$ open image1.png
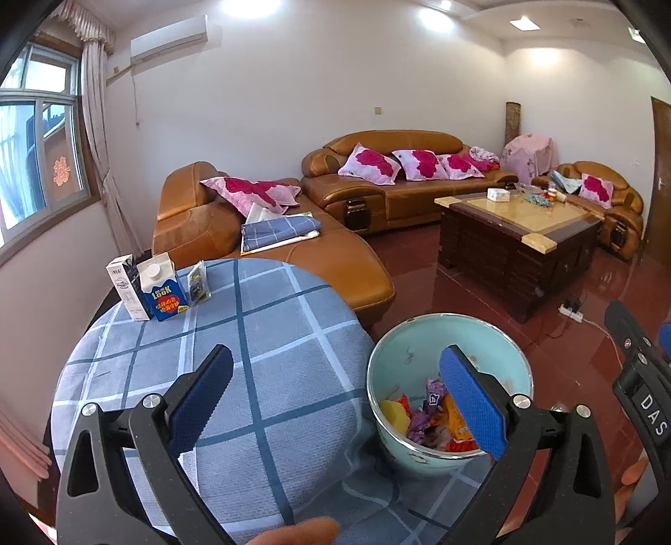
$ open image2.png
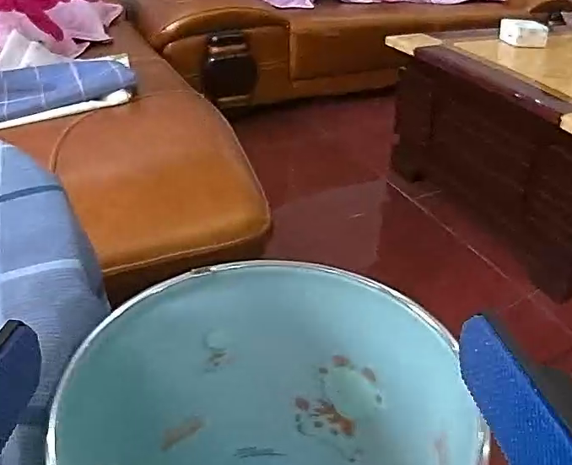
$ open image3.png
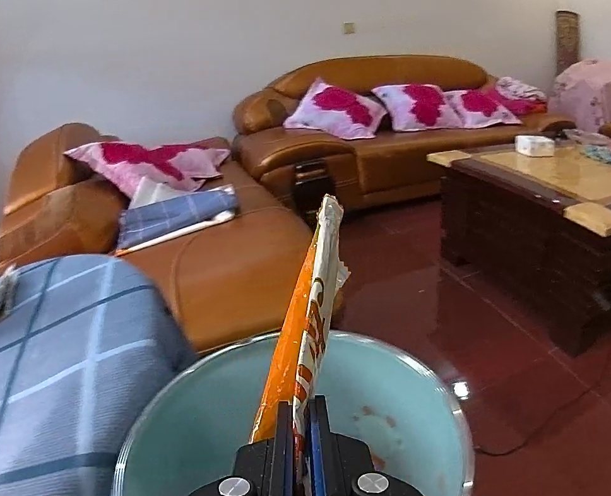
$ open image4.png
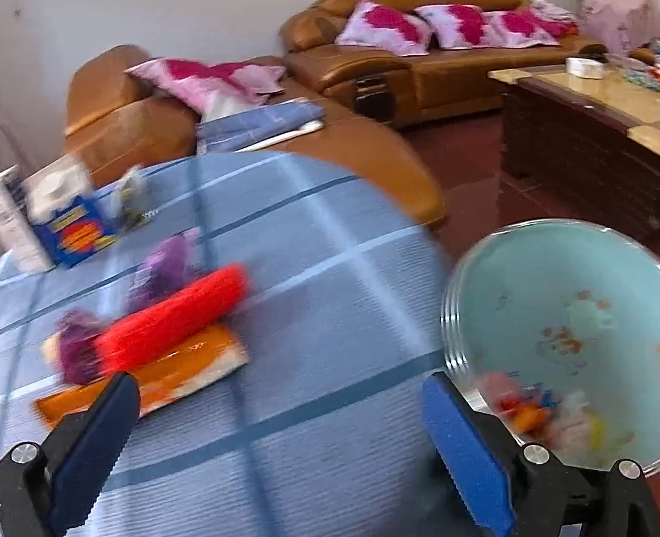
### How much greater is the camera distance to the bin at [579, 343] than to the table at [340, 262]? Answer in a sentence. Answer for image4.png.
The depth gap between the table at [340, 262] and the farther bin at [579, 343] is 0.06 metres.

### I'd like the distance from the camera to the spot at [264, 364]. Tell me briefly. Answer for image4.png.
The depth of the spot at [264, 364] is 0.22 metres.

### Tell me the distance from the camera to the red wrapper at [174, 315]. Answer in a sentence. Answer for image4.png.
From where the picture was taken, the red wrapper at [174, 315] is about 0.21 metres away.

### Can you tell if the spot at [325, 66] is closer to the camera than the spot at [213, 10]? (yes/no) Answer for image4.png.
yes

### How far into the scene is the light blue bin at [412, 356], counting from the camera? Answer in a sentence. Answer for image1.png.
Measured from the camera, the light blue bin at [412, 356] is 0.39 metres away.

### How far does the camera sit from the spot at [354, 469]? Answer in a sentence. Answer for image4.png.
In camera coordinates, the spot at [354, 469] has a depth of 0.16 metres.

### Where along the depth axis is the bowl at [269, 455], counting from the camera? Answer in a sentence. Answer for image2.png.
The camera sees the bowl at [269, 455] at a depth of 0.42 metres.

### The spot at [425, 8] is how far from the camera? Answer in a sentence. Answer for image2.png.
From the look of it, the spot at [425, 8] is 2.14 metres from the camera.

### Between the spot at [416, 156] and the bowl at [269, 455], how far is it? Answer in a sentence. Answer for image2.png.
The 3D distance between the bowl at [269, 455] and the spot at [416, 156] comes to 1.25 metres.

